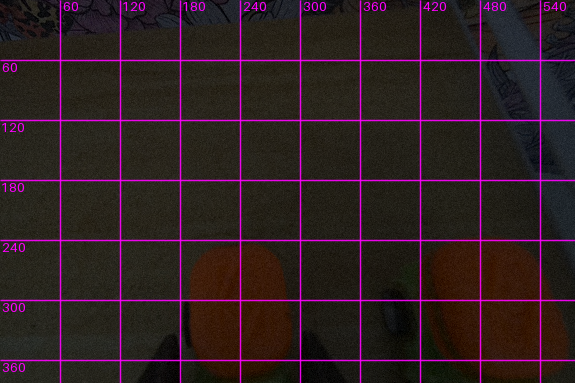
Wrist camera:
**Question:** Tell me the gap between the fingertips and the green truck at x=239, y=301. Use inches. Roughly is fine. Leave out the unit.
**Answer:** 1

